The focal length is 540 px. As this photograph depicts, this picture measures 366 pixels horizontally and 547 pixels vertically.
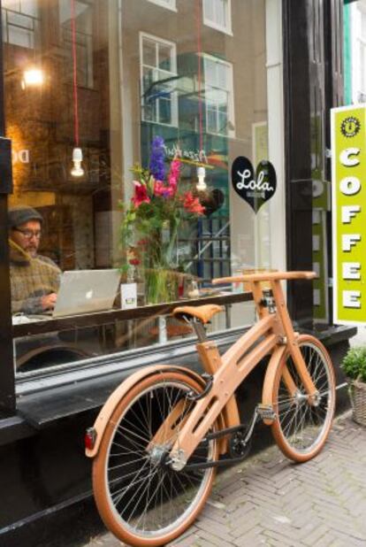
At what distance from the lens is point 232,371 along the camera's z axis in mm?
3080

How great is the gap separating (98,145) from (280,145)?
2.43m

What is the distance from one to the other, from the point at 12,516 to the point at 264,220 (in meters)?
3.40

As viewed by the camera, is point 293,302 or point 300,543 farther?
point 293,302

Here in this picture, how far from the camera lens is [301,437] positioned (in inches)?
162

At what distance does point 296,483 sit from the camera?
3.49 metres

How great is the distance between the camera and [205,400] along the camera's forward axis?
2908 mm

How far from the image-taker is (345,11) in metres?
8.36

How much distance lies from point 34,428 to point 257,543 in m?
1.29

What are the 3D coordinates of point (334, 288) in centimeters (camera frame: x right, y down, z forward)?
(134, 13, 477)

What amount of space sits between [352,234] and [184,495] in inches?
102

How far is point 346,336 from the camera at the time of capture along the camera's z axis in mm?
5117

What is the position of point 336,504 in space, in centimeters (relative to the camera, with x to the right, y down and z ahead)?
(91, 137, 321)

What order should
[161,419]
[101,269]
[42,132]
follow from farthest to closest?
[42,132]
[101,269]
[161,419]

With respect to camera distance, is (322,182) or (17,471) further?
(322,182)

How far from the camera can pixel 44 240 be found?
4.28 meters

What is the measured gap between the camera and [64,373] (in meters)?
3.36

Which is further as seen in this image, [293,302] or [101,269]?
[293,302]

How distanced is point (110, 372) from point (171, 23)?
12.6 feet

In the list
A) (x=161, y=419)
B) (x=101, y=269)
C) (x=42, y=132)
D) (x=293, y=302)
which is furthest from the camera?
(x=42, y=132)

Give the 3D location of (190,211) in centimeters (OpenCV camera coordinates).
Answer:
(6, -52, 459)

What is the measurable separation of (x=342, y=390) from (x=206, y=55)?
3543 mm

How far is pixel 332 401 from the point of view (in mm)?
4160
